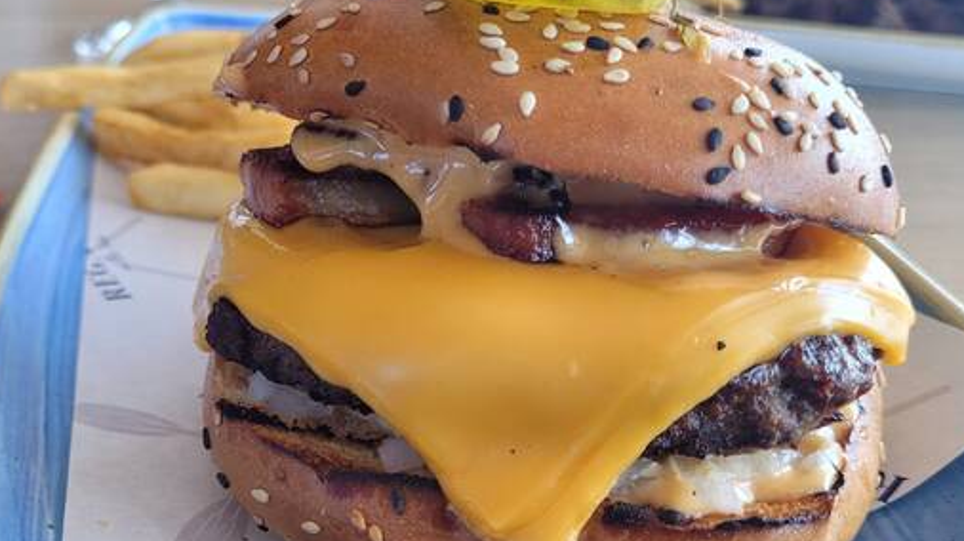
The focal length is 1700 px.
- Of the french fry @ (107, 84) and the melted cheddar cheese slice, which is a longer way from the camera?
= french fry
- Along the viewing direction, how far away is the beef patty? Answer in inches. Roughly is fine. Just the number.
= 10
- Depth of the surface at (837, 440) from the viewer? Answer in inches. Roughly is fine. Just the number.
= 11
- How far off is the surface at (743, 82) from the beef patty @ (698, 429)? Answer in inches. Roughly is fine. Just the number.
= 2
- How far from the camera would you say the surface at (818, 446) is? Answer in inches. Roughly is fine. Just the number.
= 11
- distance from camera to the hamburger? Answer in inches. Roughly is fine. Just the number.
= 10
- I'd like the distance from the camera to the surface at (743, 82). Answer in inches. Roughly is fine. Just the number.
= 10
